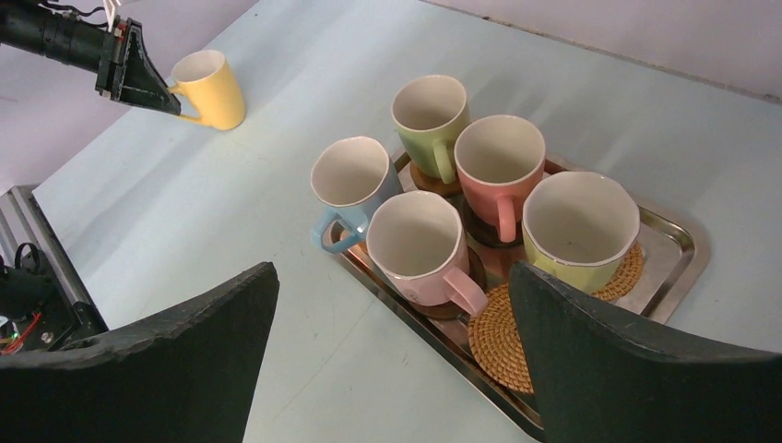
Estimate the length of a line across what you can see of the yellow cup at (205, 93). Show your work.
Physical size ~ 12.5 cm
Endpoints: (190, 55), (220, 129)
Apparent size = sqrt((220 - 190)**2 + (129 - 55)**2) = 80 px
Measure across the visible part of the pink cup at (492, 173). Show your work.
Physical size ~ 10.2 cm
Endpoints: (475, 213), (517, 117)
Apparent size = sqrt((517 - 475)**2 + (213 - 117)**2) = 105 px
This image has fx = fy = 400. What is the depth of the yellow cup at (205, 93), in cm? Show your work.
Depth = focal length * physical size / apparent size = 400 * 12.5 / 80 = 62.5 cm
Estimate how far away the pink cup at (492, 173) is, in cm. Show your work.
Depth = focal length * physical size / apparent size = 400 * 10.2 / 105 = 38.9 cm
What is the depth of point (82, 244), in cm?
61.9
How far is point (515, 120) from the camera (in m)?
0.38
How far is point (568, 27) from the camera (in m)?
0.56
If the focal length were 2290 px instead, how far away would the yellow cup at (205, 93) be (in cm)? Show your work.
Depth = focal length * physical size / apparent size = 2290 * 12.5 / 80 = 357.8 cm
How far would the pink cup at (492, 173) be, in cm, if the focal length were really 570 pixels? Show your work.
Depth = focal length * physical size / apparent size = 570 * 10.2 / 105 = 55.4 cm
